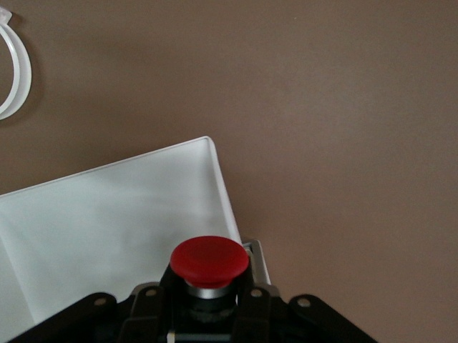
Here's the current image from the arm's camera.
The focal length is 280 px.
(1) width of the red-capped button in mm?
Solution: Somewhere near 38 mm.
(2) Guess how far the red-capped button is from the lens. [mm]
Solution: Close to 136 mm.
